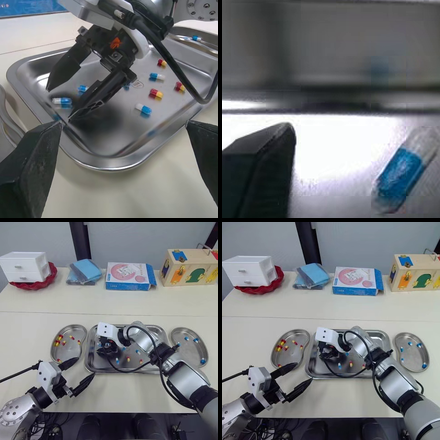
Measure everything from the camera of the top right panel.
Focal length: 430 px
Input: So how far away from us is the spot at (x=265, y=89) in this picture?
Output: 10.7 cm
Input: What's the distance to the spot at (x=408, y=180) from the camera position?
Output: 9.8 cm
Input: The blue-white capsule @ (x=403, y=171) is how far from the camera?
Output: 9.8 cm
